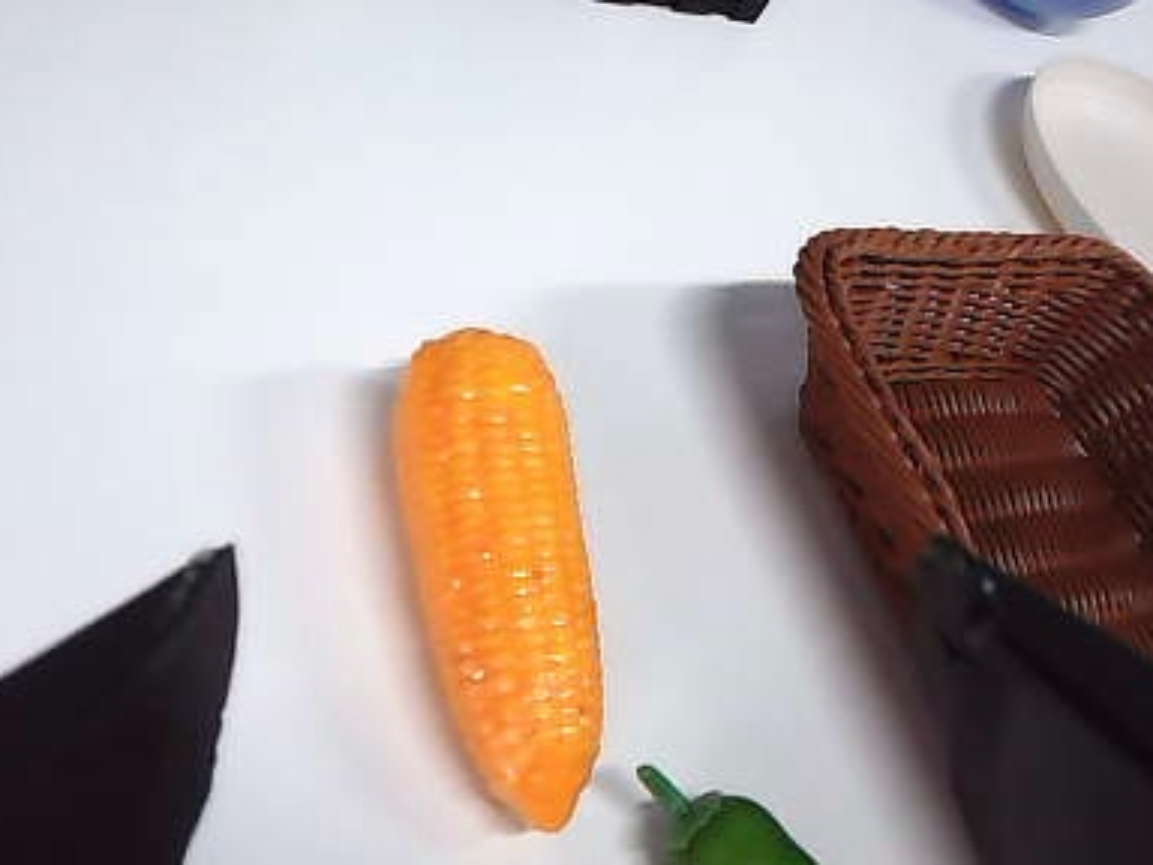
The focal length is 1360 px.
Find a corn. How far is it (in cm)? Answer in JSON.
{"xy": [484, 470], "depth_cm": 35.7}
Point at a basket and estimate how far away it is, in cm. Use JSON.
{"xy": [1013, 394], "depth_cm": 53.2}
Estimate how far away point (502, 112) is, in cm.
53.0
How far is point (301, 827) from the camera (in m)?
0.33
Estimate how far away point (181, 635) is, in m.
0.11
